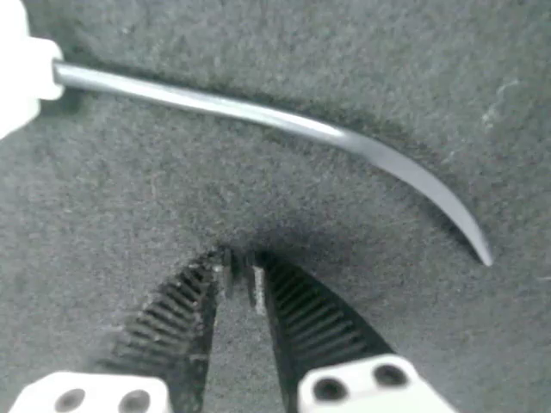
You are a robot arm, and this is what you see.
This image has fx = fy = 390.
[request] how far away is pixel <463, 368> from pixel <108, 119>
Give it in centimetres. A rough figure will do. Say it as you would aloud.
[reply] Seventeen centimetres
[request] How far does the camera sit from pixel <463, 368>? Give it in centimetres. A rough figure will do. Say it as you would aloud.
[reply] Sixteen centimetres
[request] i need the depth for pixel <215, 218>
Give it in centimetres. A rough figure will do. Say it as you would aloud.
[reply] Thirteen centimetres
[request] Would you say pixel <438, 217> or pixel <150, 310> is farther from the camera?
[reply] Pixel <438, 217>
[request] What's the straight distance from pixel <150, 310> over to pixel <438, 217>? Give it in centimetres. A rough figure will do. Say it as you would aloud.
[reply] Nine centimetres
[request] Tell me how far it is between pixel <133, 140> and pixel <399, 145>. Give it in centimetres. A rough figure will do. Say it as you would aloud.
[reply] Eight centimetres
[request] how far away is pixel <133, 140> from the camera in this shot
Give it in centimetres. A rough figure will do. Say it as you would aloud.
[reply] Twelve centimetres
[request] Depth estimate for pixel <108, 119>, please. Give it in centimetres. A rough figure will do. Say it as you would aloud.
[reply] Twelve centimetres
